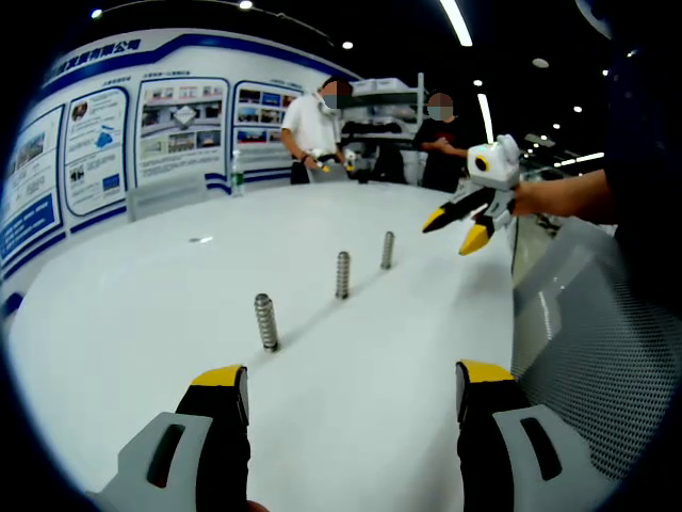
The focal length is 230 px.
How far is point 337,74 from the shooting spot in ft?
7.982

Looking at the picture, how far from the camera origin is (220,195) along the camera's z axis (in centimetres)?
196.9

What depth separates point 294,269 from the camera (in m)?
0.337

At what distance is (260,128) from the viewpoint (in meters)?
2.009

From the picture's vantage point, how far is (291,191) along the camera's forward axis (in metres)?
1.074

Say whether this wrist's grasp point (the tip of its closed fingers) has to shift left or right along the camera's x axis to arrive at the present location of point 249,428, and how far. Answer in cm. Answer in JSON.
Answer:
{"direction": "left", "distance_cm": 7.3}

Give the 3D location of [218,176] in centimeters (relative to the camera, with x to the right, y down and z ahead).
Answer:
(-127.0, -84.4, 187.1)

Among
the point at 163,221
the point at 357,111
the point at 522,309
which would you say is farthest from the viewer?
the point at 357,111

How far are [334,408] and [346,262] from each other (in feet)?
0.503

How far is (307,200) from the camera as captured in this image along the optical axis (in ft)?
2.809

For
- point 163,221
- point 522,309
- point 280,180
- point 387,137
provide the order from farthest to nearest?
point 280,180 → point 387,137 → point 163,221 → point 522,309

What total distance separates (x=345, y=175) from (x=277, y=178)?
1149 millimetres

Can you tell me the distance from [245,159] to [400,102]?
1950 mm

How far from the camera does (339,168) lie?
62.58 inches

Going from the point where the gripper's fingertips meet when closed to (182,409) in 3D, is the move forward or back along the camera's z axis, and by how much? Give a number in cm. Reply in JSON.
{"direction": "back", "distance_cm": 5.8}

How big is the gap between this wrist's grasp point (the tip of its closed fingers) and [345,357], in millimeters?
82

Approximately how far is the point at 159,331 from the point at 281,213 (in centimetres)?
50.9

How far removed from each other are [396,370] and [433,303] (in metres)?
0.122

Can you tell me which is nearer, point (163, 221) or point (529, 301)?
point (529, 301)

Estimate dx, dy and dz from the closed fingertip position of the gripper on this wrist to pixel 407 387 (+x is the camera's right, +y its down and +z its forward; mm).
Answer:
(47, 46, 47)

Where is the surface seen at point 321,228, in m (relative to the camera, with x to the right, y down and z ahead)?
(-0.060, -0.077, 0.523)

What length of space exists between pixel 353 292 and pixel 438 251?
9.40 inches

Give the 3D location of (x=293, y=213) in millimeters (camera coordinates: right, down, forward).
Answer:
(-159, -142, 649)

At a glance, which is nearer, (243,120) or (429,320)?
(429,320)

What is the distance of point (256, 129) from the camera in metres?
1.975

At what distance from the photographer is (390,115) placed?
8.674 ft

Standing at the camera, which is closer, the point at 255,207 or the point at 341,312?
the point at 341,312
